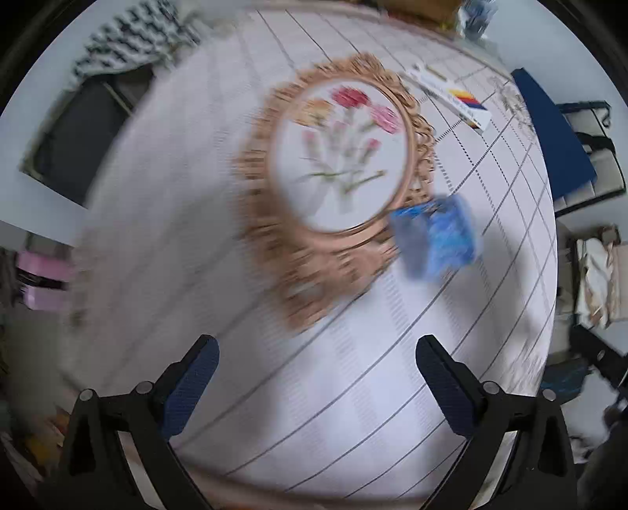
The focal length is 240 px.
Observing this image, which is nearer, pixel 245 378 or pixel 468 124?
pixel 245 378

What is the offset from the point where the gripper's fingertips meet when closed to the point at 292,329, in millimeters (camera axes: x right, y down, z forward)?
(-26, 36, 134)

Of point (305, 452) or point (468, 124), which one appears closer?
point (305, 452)

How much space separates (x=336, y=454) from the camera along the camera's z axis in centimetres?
23.3

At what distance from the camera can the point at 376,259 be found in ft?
0.938

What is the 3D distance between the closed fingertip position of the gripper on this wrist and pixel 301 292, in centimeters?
14.4

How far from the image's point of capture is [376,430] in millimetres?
242

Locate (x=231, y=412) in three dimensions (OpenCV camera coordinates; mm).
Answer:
(-102, 175, 238)

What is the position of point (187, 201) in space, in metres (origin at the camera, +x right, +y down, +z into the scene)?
(-0.176, -0.090, 0.288)

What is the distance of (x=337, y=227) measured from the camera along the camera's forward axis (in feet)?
0.949

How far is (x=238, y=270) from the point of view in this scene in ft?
0.899

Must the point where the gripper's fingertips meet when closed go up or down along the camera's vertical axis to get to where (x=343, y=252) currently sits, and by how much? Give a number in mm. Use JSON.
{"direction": "up", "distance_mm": 51}

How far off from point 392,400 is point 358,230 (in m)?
0.215

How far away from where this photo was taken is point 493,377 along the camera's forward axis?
0.260 meters

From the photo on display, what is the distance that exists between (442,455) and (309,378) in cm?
24.3

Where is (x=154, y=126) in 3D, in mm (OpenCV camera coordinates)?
(-296, -258, 311)

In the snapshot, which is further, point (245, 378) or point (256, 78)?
point (256, 78)

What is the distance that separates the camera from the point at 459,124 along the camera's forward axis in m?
0.347

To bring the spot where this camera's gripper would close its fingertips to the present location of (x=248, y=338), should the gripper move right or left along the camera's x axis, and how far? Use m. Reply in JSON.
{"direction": "left", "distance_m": 0.077}

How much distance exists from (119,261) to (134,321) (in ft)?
0.304

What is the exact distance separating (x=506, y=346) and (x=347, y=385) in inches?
10.17

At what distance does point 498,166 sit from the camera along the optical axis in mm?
336

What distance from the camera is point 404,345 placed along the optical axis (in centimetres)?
26.6

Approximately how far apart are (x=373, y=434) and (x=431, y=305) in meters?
0.179

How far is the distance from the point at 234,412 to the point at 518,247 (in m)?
0.495
